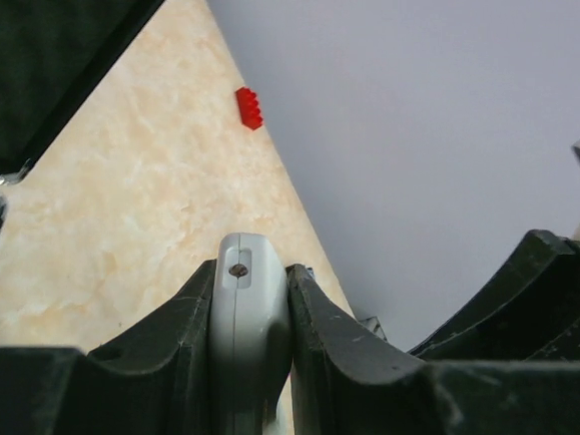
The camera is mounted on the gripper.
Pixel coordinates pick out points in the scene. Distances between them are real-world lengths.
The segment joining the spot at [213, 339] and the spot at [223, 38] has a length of 0.738 metres.
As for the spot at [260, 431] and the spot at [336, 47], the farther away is the spot at [336, 47].
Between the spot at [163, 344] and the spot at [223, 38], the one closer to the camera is the spot at [163, 344].
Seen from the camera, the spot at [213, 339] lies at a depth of 0.103 metres.
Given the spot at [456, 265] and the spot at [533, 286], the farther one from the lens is the spot at [456, 265].
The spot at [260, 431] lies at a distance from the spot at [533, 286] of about 0.158 metres.
